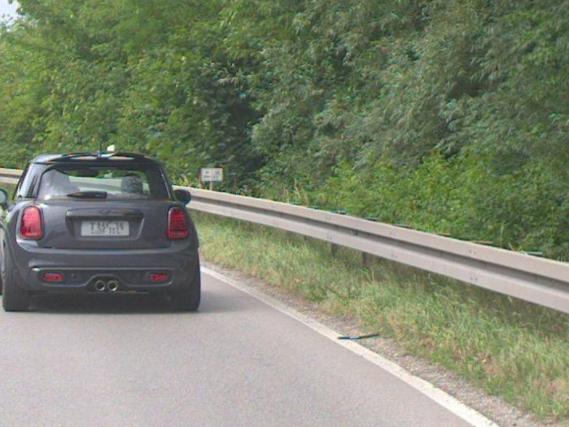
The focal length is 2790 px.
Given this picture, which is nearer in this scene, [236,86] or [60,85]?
[236,86]

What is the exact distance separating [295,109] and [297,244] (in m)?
12.1

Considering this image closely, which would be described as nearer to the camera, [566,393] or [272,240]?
[566,393]

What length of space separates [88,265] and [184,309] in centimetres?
241

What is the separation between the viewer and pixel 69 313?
2460cm

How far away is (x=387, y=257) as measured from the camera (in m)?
28.3

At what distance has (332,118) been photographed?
44.9 metres

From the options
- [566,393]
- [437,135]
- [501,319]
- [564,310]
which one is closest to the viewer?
[566,393]

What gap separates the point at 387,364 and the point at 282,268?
35.8ft

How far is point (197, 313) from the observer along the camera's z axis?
981 inches

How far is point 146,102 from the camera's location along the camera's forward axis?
5751 cm

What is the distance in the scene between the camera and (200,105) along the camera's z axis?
177ft

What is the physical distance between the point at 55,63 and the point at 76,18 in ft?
22.8

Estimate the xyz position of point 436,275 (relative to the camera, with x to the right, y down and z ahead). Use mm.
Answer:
(1313, 533, 24242)

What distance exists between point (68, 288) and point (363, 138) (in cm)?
1808

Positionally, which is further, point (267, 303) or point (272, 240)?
point (272, 240)

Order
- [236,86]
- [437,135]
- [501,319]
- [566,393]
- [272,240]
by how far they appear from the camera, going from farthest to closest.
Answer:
1. [236,86]
2. [437,135]
3. [272,240]
4. [501,319]
5. [566,393]

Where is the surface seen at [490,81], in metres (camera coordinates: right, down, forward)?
(2.88, -1.83, 39.23)

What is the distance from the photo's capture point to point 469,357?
1875 centimetres

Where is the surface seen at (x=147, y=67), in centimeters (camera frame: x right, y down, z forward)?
(-289, -305, 5875)

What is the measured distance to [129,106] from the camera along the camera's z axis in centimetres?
5717

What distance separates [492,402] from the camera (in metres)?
16.4

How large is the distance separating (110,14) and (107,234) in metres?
34.6
